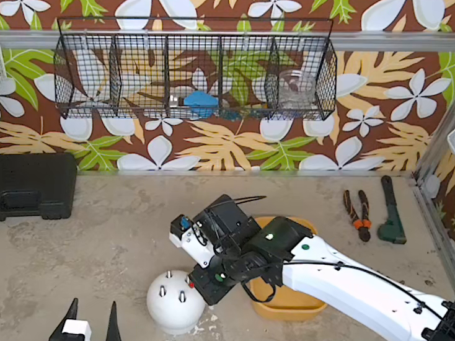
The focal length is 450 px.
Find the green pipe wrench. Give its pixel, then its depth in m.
(392, 230), 1.102 m
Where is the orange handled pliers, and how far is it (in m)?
(363, 225), 1.108 m
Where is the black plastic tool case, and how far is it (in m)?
(30, 185), 1.206 m
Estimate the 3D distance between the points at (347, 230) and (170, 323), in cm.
51.5
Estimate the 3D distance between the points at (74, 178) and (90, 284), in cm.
32.6
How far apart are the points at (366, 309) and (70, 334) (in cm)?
36.3
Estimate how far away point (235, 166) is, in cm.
125.6
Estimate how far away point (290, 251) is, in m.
0.570
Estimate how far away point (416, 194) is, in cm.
121.9
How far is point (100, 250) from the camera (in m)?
1.077
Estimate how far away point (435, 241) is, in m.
1.123
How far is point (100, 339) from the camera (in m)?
0.930
